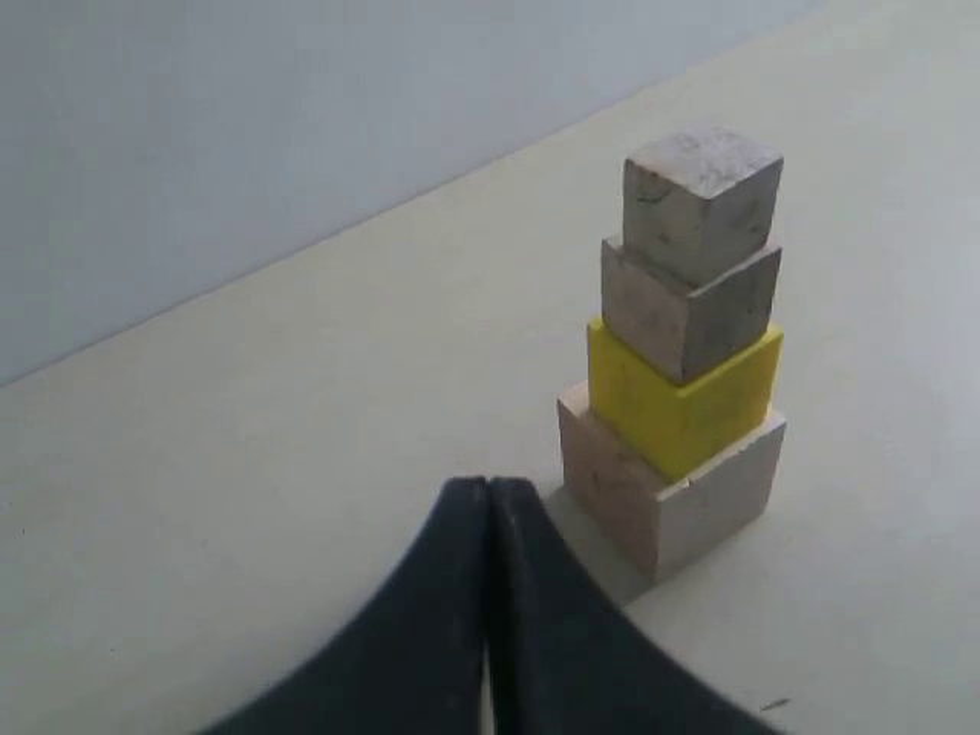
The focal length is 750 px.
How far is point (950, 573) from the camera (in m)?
0.381
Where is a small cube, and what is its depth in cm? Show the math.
Location: (699, 190)
Edges: (682, 279), (710, 128)
Size in pixels = sqrt((710 - 682)^2 + (279 - 128)^2) = 154 px
Physical size ≈ 5.6 cm
Depth = focal length * physical size / size in pixels = 750 * 5.6 / 154 = 27.3 cm
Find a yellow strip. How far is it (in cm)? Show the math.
Location: (676, 424)
Edges: (591, 396), (767, 404)
Size in pixels = sqrt((767 - 591)^2 + (404 - 396)^2) = 176 px
Physical size ≈ 8.1 cm
Depth = focal length * physical size / size in pixels = 750 * 8.1 / 176 = 34.5 cm
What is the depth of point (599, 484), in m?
0.396
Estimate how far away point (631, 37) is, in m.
0.724
